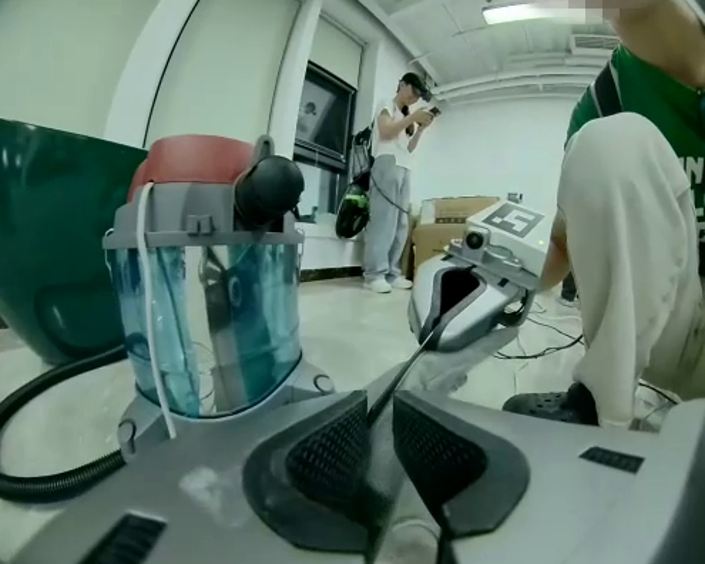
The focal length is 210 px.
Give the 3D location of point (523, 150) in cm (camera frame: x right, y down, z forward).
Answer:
(203.6, -164.2, 192.2)

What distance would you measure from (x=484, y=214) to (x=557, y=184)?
2.874 metres

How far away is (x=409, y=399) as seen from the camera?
0.092 metres

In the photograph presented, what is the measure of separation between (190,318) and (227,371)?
80 mm

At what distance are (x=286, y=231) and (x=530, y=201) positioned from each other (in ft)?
9.513

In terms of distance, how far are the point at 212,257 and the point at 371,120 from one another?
7.100 feet

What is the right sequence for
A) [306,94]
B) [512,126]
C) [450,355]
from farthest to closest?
[512,126], [306,94], [450,355]

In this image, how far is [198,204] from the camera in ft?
0.647

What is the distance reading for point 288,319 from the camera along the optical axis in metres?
0.320

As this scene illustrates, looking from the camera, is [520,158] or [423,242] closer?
[423,242]

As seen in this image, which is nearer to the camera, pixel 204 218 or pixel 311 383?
pixel 204 218

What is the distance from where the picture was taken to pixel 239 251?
0.757 ft

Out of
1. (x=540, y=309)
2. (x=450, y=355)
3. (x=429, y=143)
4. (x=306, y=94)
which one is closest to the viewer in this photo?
(x=450, y=355)

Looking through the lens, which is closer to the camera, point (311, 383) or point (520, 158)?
point (311, 383)

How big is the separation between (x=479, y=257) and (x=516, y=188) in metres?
2.852

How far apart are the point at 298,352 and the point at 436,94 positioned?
3.523m

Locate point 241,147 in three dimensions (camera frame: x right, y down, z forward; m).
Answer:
(-0.136, -0.162, 0.225)

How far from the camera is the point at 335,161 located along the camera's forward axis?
1906 millimetres

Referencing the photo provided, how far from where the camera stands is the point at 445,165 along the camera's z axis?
2.614 metres

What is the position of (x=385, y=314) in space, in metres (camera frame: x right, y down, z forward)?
(0.148, 0.146, 0.962)

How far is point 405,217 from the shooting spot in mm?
1402

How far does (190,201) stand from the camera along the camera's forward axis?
194 millimetres

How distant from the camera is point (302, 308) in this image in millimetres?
999
